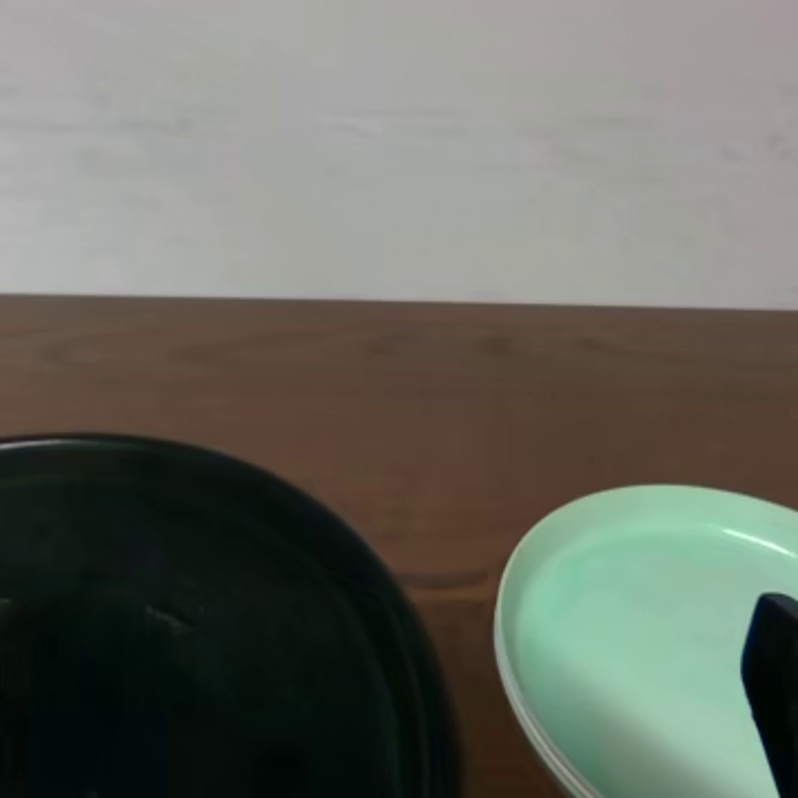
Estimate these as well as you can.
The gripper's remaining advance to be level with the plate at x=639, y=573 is one hundred ninety-two millimetres.
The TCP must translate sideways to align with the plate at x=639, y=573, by one hundred nineteen millimetres right.
